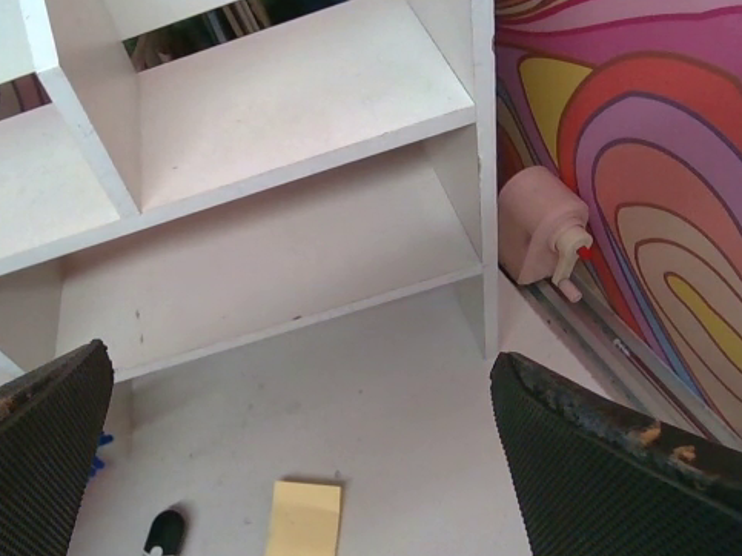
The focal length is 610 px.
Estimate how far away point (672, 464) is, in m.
0.08
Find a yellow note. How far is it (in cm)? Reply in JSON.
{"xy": [300, 553], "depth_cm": 43.4}
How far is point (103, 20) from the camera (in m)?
0.35
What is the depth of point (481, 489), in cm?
43.3
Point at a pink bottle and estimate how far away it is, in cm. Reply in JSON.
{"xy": [543, 218], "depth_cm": 48.6}
